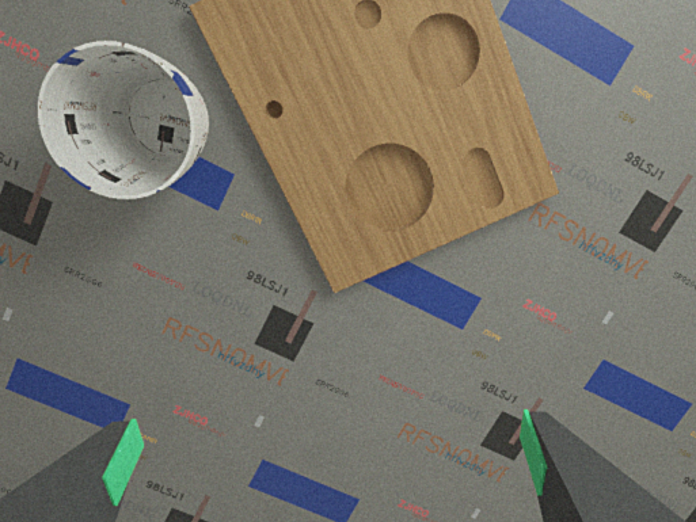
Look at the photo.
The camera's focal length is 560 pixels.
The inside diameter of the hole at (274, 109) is 1 cm.
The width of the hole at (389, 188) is 5 cm.
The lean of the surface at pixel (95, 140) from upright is 10 deg.
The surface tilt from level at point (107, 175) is 83 deg.
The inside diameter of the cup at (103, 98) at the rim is 6 cm.
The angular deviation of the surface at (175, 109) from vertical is 90 deg.
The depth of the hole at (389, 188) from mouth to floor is 1 cm.
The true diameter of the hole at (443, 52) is 4 cm.
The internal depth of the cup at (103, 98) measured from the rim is 7 cm.
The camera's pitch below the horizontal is 74 deg.
